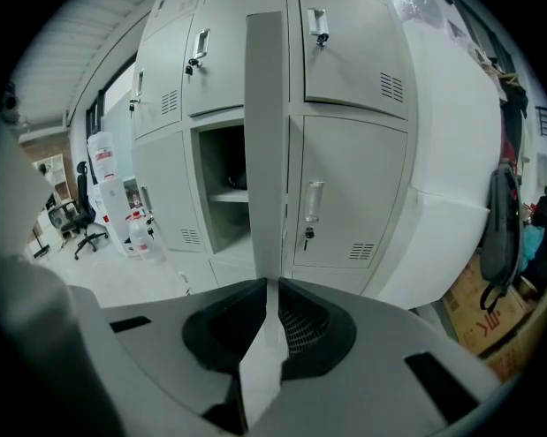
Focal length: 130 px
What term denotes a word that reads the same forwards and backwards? A palindrome
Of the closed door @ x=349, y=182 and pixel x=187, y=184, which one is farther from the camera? Pixel x=187, y=184
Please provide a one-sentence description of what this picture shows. The picture is a wide-angle view from a gripper facing a bank of light grey lockers, one of which stands open, with an office chair to the left and a backpack and cardboard boxes to the right.
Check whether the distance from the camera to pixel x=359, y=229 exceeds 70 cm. Nope
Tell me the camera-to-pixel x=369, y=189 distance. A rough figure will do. Approx. 29 cm
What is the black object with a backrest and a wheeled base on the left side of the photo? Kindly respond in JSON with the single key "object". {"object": "office chair"}
